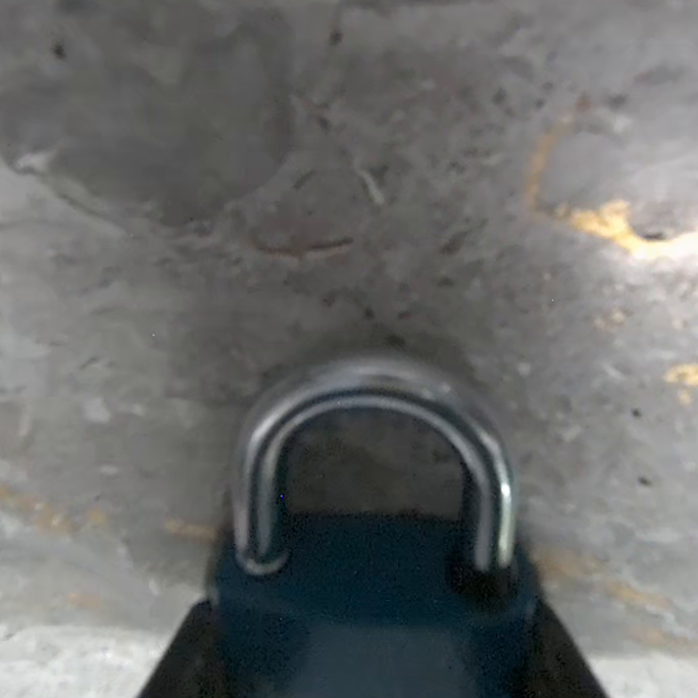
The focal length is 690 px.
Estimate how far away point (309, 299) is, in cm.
7.5
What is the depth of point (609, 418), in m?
0.081
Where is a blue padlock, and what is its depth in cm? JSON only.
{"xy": [369, 611], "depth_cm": 7.9}
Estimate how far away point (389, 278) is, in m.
0.074
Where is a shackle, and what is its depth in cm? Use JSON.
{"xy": [404, 386], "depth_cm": 7.5}
